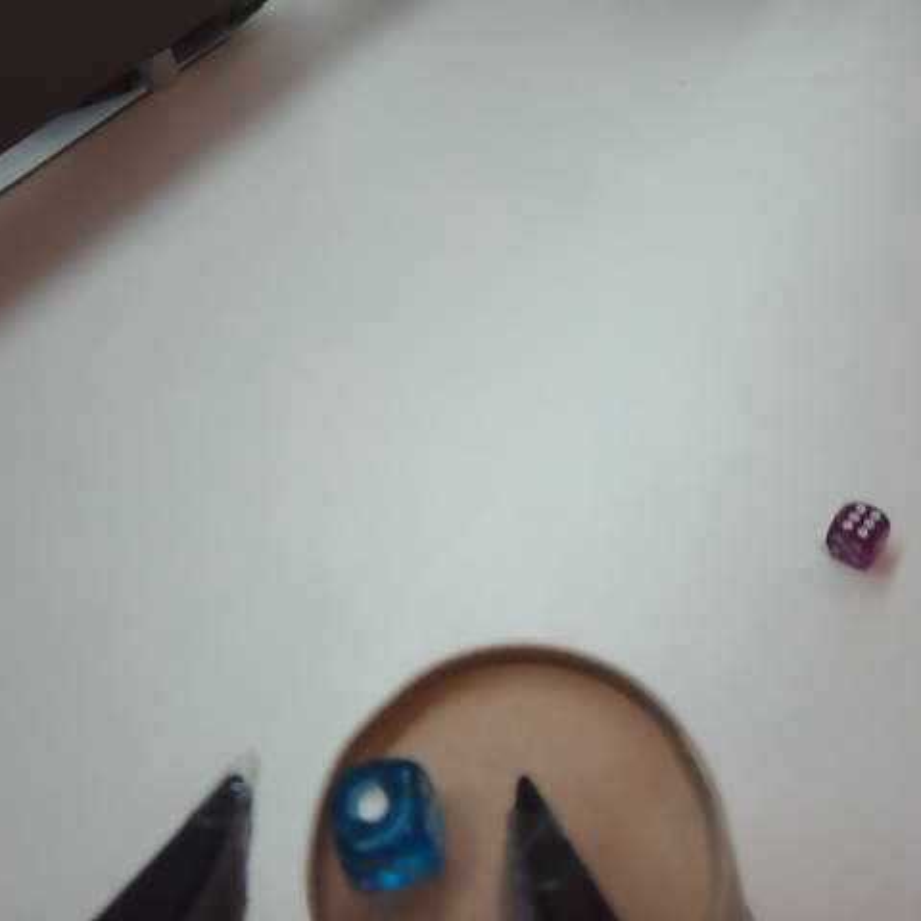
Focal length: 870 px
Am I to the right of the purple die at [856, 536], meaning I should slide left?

No.

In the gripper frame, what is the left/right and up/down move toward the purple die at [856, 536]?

Right: 10.8 centimetres and down: 4.4 centimetres.

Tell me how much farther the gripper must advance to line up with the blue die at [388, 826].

0.8 centimetres.

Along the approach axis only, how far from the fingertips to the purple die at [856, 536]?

12.1 centimetres.

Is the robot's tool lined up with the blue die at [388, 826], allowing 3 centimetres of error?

Yes.

